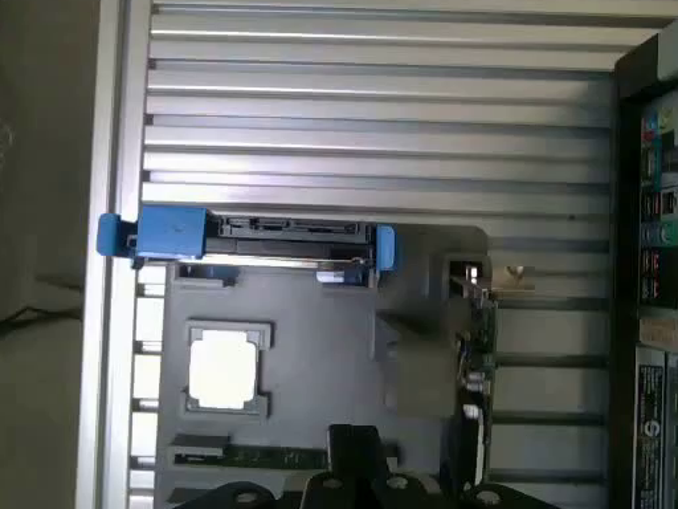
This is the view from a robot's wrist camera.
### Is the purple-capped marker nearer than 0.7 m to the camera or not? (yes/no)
I don't see a purple-capped marker.

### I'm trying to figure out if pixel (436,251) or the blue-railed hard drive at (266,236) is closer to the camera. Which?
It's the blue-railed hard drive at (266,236).

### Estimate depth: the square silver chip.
Depth: 0.338 m.

